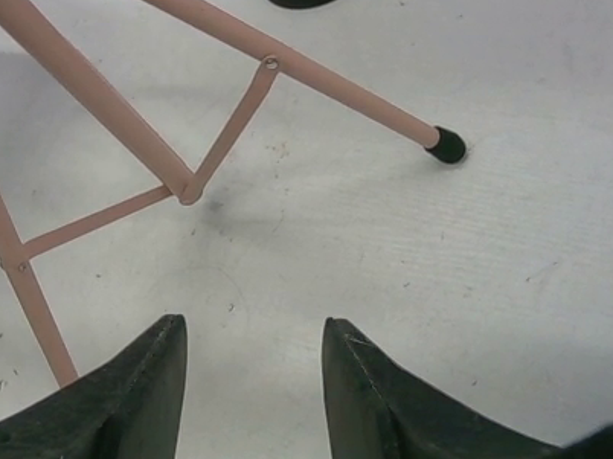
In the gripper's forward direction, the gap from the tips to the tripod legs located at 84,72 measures 19.7cm.
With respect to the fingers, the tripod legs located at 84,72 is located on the left.
